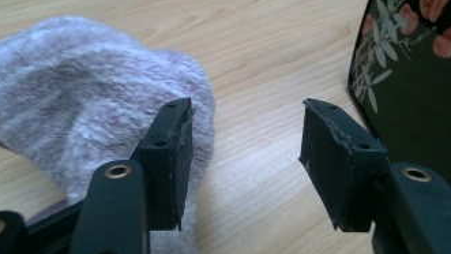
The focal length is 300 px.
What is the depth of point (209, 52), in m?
0.270
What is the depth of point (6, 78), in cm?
11.8
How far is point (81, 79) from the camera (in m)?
0.116
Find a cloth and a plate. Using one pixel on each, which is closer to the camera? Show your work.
Cloth: pixel (68, 93), depth ≈ 12.3 cm
Plate: pixel (442, 56), depth ≈ 14.7 cm
Depths: 12.3 < 14.7
Closer to the camera: cloth
